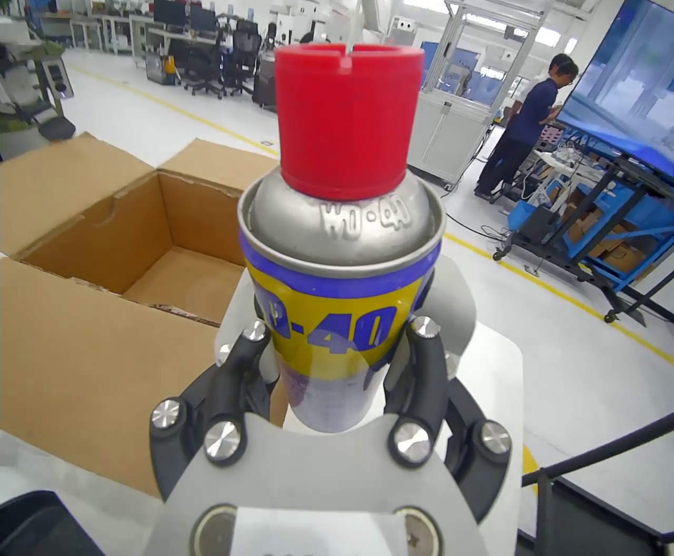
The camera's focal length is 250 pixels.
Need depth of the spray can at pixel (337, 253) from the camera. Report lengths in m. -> 0.063 meters from the camera.
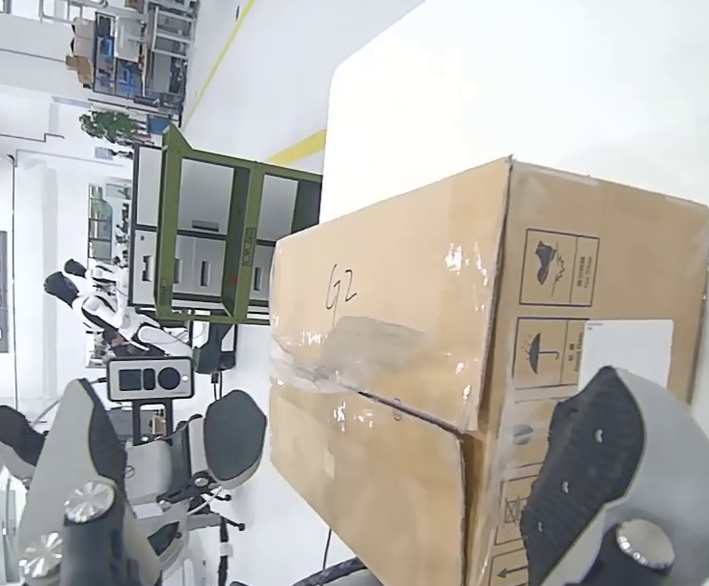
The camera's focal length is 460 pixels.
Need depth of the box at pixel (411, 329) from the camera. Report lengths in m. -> 0.249 meters from the camera.
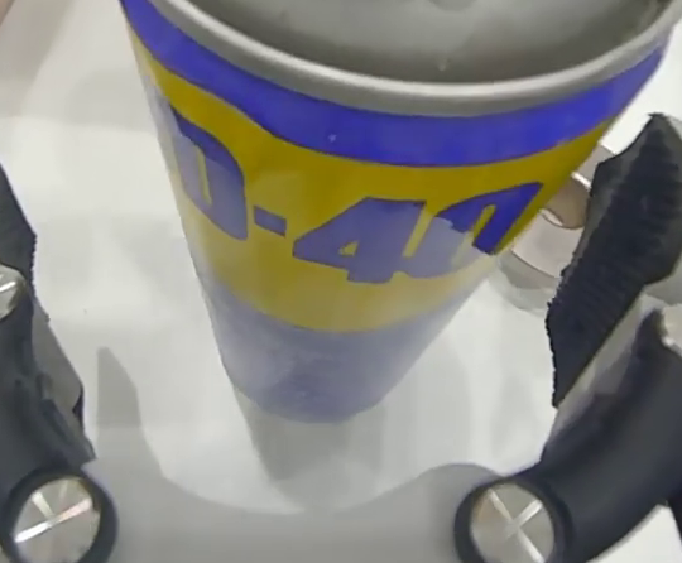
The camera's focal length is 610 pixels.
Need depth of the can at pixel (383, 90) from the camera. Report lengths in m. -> 0.054 meters from the camera.
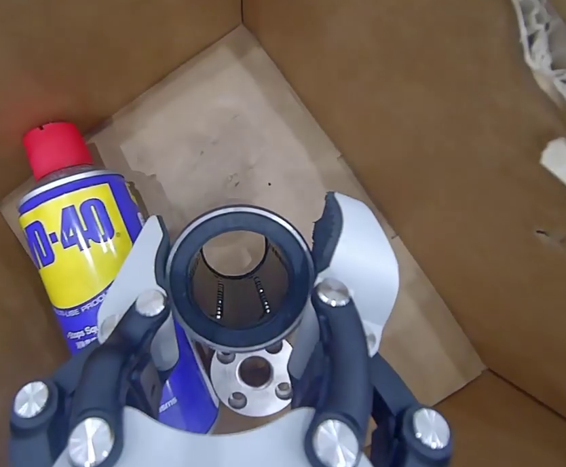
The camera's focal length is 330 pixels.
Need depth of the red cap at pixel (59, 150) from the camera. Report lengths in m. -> 0.161 meters from the camera.
